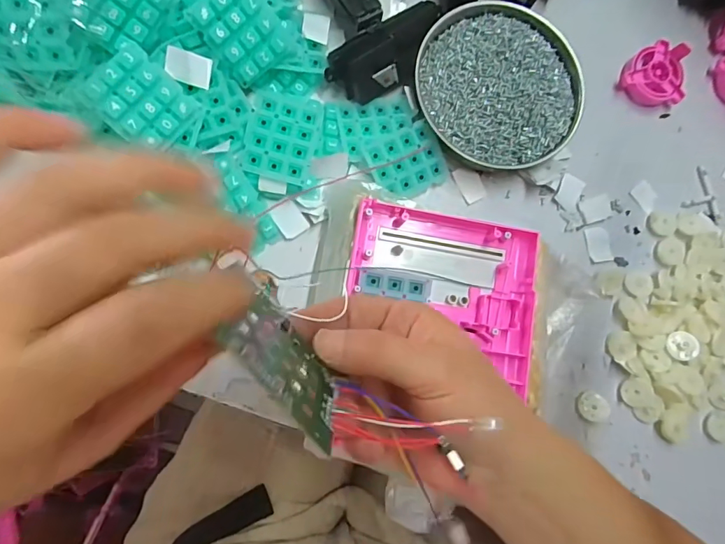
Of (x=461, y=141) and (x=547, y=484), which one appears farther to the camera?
(x=461, y=141)

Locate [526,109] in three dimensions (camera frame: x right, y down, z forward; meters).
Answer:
(0.135, -0.133, 0.383)

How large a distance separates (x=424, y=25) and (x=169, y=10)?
0.605ft

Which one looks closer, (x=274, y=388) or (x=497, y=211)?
(x=274, y=388)

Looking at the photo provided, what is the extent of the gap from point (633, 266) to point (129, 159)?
0.388 metres

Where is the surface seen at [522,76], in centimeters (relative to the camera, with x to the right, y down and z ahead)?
(13.2, -16.1, 38.5)

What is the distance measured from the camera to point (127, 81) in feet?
0.968

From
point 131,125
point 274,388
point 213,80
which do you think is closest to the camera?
point 274,388

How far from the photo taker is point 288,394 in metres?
0.158

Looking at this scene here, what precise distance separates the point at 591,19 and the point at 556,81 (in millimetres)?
89

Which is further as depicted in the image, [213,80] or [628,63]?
[628,63]

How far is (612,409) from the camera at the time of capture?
373 mm

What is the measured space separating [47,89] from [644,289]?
0.463 meters

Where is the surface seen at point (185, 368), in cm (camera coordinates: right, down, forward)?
(-6.4, 3.5, 16.8)

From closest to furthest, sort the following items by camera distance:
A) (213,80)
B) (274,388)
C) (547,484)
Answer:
(274,388), (547,484), (213,80)

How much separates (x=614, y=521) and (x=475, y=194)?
0.240 metres

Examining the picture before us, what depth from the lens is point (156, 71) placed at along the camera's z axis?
0.302m

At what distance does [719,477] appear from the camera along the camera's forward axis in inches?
15.07

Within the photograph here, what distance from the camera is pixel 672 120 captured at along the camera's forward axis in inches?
16.33

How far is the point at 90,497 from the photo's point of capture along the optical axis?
60.0cm

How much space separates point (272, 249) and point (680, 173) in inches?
14.21

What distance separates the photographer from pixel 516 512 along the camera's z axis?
22.7cm

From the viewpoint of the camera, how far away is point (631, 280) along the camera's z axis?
1.267 ft
